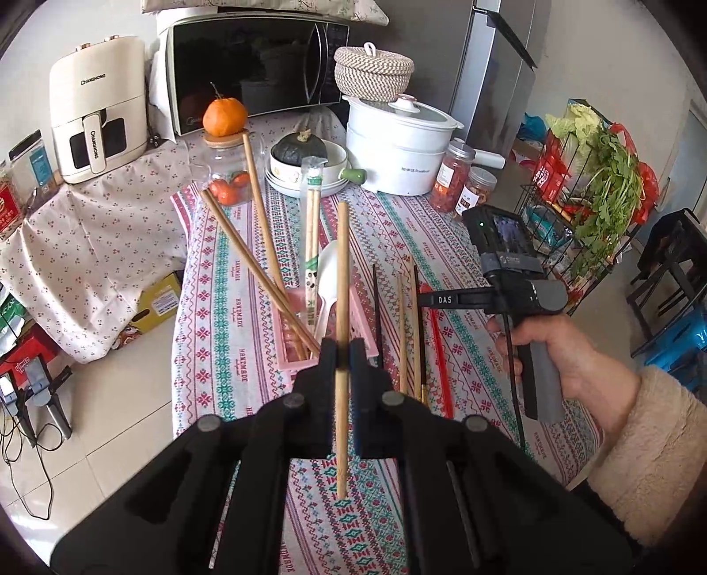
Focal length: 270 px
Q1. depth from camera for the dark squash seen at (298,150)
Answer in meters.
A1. 0.437 meters

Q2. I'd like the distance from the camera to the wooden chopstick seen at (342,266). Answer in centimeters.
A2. 14.1 centimeters

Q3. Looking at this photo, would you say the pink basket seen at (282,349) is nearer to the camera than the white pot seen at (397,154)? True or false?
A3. True

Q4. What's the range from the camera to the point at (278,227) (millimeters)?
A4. 436 millimeters

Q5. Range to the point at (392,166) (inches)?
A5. 18.9 inches

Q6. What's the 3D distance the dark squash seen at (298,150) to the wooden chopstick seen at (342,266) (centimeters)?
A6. 37.6 centimeters

